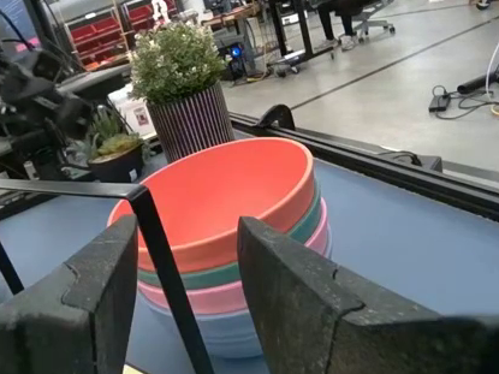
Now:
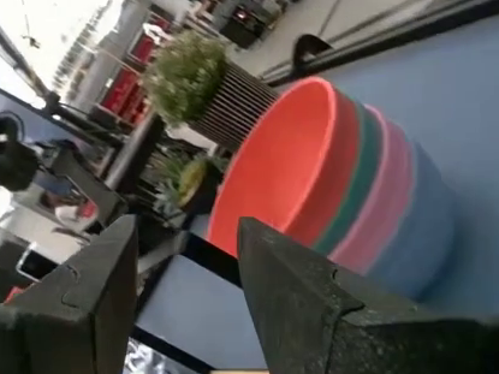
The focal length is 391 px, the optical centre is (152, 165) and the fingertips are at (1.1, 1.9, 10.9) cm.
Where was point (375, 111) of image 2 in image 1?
[323, 203]
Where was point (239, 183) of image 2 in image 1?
[169, 181]
